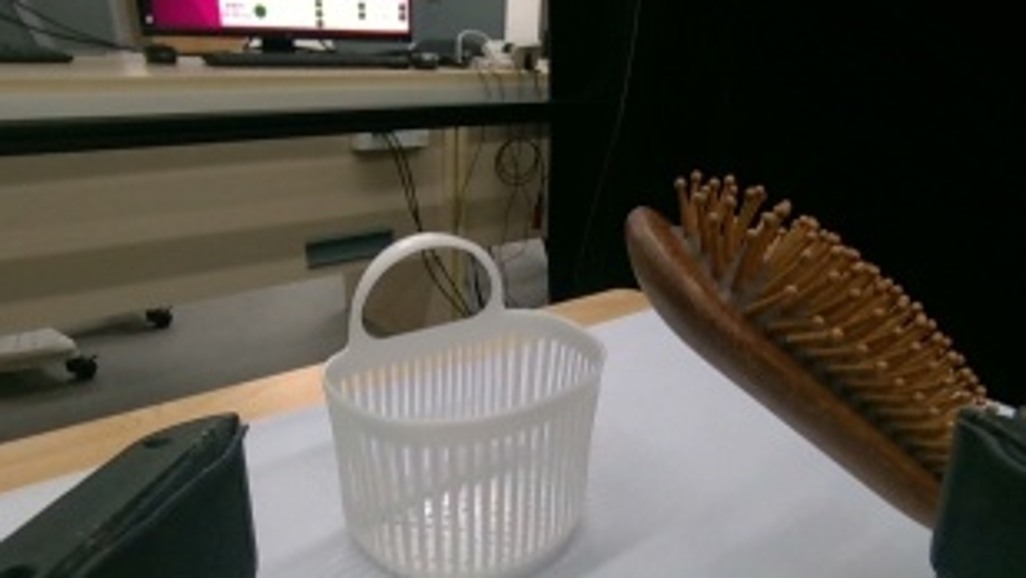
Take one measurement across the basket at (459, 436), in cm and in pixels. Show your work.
True size ≈ 12.2 cm
Edges: (325, 393), (592, 430)
Apparent size = √((592 - 325)² + (430 - 393)²) = 270 px
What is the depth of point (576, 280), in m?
1.633
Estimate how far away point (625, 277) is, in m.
1.630
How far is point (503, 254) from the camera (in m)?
1.890
